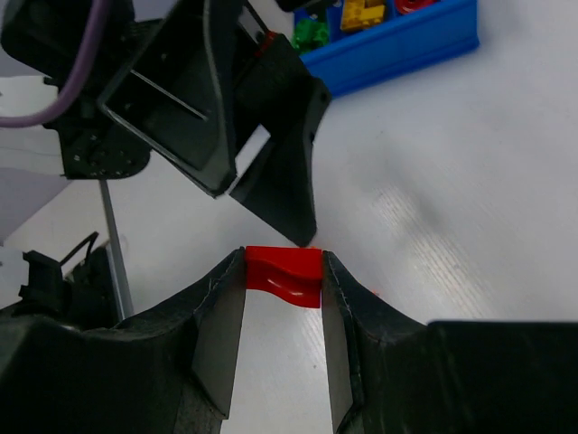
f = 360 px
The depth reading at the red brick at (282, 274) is 14cm.
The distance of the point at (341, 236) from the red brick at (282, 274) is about 29cm.
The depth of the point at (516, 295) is 32cm.
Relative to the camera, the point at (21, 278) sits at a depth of 42cm.
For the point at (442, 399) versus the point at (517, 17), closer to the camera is the point at (442, 399).
